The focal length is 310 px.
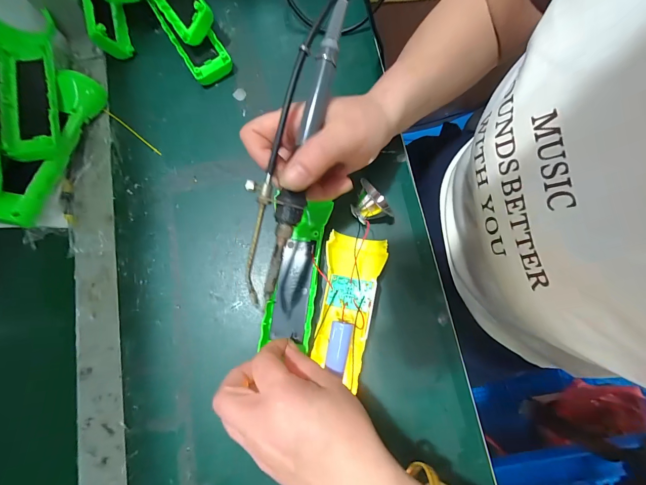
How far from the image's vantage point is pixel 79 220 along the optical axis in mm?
310

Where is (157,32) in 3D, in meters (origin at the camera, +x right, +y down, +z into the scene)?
(-0.192, -0.243, 0.360)

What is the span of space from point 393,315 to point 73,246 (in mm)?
315

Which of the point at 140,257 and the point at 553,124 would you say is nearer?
the point at 553,124

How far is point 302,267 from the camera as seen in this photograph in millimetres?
289

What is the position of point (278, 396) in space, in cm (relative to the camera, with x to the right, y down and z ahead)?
(-2.7, 9.4, 19.0)

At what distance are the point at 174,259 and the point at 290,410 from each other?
7.38 inches

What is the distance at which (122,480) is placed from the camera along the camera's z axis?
263 millimetres

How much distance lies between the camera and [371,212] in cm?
28.0

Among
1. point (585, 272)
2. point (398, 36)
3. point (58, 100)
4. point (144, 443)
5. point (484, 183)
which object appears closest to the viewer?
point (585, 272)

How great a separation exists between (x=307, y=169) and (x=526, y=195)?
14.2 centimetres

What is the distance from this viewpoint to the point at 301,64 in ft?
0.66

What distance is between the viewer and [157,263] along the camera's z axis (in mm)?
299

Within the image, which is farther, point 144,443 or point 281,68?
point 281,68

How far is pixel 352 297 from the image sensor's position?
10.27 inches

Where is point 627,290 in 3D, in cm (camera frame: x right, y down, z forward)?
(15.4, 2.4, 15.7)

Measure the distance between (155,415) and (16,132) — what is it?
282 mm

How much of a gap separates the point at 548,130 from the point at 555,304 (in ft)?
0.35

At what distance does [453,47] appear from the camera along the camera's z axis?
0.901 ft

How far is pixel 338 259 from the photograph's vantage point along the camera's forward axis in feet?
0.98

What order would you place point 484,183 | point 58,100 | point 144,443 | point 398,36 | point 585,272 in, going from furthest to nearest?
1. point 398,36
2. point 58,100
3. point 144,443
4. point 484,183
5. point 585,272

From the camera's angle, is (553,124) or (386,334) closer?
(553,124)

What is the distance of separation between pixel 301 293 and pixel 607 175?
0.23 m
